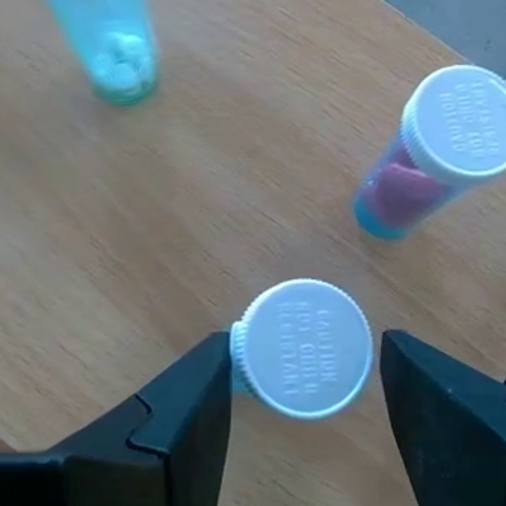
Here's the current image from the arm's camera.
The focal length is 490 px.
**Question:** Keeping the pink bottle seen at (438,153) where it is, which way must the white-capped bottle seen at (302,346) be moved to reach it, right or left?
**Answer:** Right.

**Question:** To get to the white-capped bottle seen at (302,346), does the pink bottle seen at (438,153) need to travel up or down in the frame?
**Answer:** Down.

